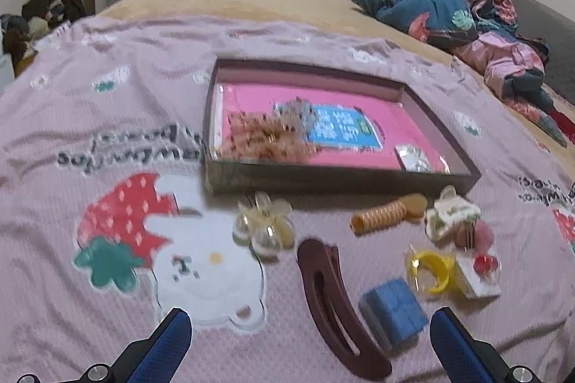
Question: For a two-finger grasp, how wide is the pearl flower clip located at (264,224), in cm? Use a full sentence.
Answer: The span of the pearl flower clip located at (264,224) from edge to edge is 4.6cm.

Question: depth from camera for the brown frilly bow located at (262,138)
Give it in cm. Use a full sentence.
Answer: The depth of the brown frilly bow located at (262,138) is 26.8cm.

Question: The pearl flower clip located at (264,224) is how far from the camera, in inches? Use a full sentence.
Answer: From where the picture was taken, the pearl flower clip located at (264,224) is about 8.3in away.

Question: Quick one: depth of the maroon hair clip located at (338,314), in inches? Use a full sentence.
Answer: From the lens, the maroon hair clip located at (338,314) is about 7.4in away.

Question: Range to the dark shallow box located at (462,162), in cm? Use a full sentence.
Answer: From where the picture was taken, the dark shallow box located at (462,162) is about 33.4cm away.

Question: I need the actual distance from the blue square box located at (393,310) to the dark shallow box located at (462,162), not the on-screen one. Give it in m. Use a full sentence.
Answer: A straight line from the blue square box located at (393,310) to the dark shallow box located at (462,162) would be 0.249m long.

